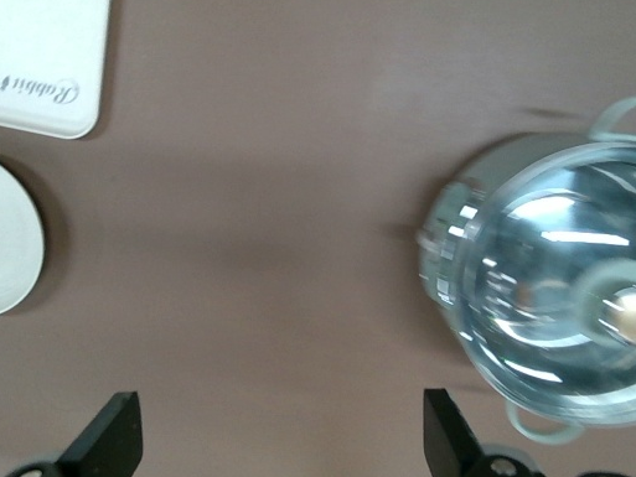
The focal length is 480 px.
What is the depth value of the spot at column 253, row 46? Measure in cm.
48.6 cm.
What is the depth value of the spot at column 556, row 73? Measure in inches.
18.6 in.
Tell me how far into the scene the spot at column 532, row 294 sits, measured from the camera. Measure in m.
0.447 m.
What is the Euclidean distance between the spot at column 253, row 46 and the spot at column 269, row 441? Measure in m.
0.458 m.
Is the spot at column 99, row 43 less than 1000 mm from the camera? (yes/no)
Yes.
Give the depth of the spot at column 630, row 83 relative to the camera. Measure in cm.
46.9 cm.
